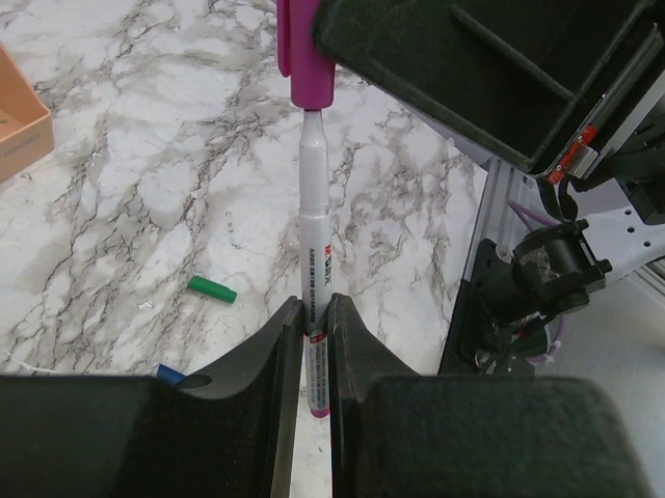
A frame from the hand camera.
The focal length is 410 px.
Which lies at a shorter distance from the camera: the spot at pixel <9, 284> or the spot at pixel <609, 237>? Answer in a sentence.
Looking at the spot at pixel <9, 284> and the spot at pixel <609, 237>, the camera sits closer to the spot at pixel <9, 284>.
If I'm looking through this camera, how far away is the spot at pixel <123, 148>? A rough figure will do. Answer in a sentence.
The distance from the camera to the spot at pixel <123, 148> is 38 cm.
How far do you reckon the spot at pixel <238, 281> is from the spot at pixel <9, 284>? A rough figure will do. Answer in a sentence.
The spot at pixel <238, 281> and the spot at pixel <9, 284> sit about 17 cm from each other.
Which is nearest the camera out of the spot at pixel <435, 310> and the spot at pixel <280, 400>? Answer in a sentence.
Looking at the spot at pixel <435, 310> and the spot at pixel <280, 400>, what sits nearer the lens is the spot at pixel <280, 400>.
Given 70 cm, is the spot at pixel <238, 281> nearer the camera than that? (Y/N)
Y
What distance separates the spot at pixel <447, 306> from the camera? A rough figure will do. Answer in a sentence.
The spot at pixel <447, 306> is at a depth of 49 cm.
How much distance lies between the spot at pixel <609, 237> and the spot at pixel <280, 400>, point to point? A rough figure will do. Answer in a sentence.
Taking depth into account, the spot at pixel <609, 237> and the spot at pixel <280, 400> are 41 cm apart.
